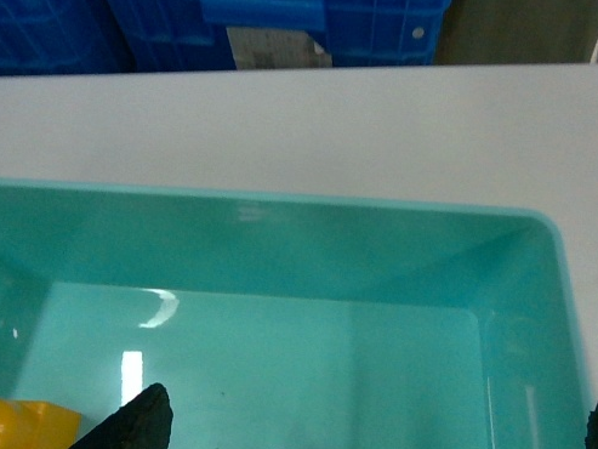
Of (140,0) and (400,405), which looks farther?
(140,0)

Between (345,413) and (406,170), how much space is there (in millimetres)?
161

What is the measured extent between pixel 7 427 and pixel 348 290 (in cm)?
16.9

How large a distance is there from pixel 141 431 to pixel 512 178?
0.291 metres

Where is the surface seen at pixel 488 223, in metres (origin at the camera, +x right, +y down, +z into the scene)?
(0.077, 0.000, 0.193)

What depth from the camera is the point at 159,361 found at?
0.272 metres

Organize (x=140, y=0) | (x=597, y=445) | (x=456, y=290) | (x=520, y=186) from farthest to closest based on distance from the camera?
(x=140, y=0), (x=520, y=186), (x=456, y=290), (x=597, y=445)

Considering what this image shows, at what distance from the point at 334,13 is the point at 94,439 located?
0.454 meters

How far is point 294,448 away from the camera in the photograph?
247 millimetres

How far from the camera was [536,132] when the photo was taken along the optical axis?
328mm

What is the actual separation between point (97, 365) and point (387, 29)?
1.288ft

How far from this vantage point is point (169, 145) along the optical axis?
354 millimetres

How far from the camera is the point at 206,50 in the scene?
525 millimetres

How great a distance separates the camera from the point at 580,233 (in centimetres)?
29.0

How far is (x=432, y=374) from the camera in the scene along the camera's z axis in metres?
0.256

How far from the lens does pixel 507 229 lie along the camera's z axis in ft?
0.640

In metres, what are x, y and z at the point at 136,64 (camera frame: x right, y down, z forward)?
(-0.188, -0.185, 0.588)

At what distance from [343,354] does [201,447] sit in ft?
0.290

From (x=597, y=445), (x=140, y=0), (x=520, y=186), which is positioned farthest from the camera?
(x=140, y=0)

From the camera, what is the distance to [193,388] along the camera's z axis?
264mm

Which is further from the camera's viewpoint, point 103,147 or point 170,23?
point 170,23

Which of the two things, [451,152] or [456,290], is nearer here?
[456,290]

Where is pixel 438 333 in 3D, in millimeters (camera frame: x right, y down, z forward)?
(78, 61, 265)
